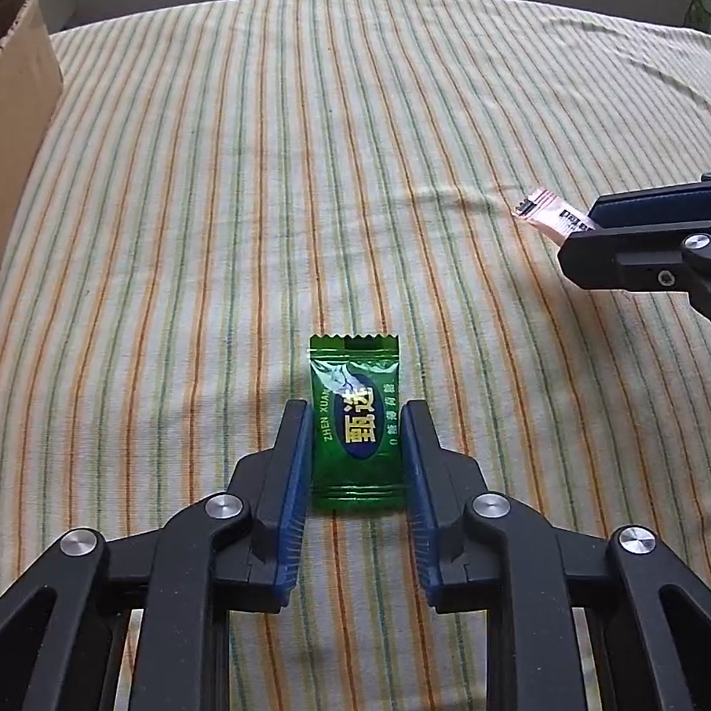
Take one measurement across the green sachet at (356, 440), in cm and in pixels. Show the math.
True size ≈ 4.4 cm
Endpoints: (354, 336), (358, 508)
Apparent size = √((358 - 354)² + (508 - 336)²) = 172 px
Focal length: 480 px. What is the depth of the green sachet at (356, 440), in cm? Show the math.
Distance = focal length · true size / apparent size = 480 · 4.4 / 172 = 12.3 cm
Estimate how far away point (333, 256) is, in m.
0.16
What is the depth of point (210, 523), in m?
0.07
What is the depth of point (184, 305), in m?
0.14
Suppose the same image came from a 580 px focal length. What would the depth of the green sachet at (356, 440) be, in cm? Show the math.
Distance = focal length · true size / apparent size = 580 · 4.4 / 172 = 14.8 cm
